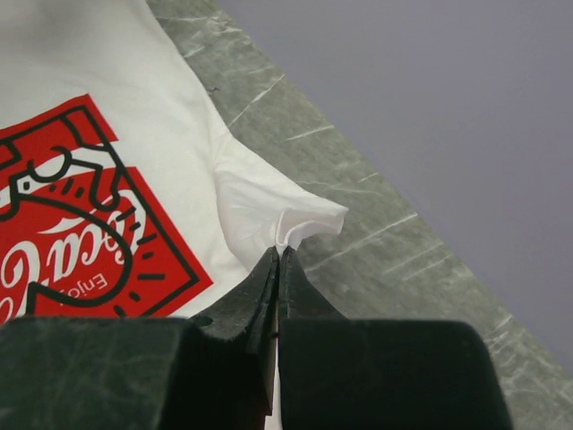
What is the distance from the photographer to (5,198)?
1.113ft

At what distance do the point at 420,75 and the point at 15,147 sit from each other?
1.323ft

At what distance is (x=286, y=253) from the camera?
0.453 feet

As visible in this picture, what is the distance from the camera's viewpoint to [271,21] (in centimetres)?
41.1

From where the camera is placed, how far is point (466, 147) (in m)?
0.32

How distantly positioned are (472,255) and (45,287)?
0.44m

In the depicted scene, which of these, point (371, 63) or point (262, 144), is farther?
point (262, 144)

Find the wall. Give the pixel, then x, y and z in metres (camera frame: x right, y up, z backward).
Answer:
(430, 90), at (0.123, 0.111, -0.314)

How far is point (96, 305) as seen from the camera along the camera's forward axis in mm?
329

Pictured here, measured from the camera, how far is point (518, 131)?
27.6cm

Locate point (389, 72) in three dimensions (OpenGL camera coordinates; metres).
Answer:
(0.091, 0.135, -0.336)

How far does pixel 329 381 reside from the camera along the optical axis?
0.03 m

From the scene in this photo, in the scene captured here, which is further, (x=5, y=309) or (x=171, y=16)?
(x=171, y=16)

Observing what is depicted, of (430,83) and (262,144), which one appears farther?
(262,144)

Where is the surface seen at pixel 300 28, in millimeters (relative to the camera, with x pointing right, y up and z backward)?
(7, 203, -385)

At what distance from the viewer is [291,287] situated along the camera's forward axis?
0.327ft

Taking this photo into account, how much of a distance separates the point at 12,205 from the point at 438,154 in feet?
1.39
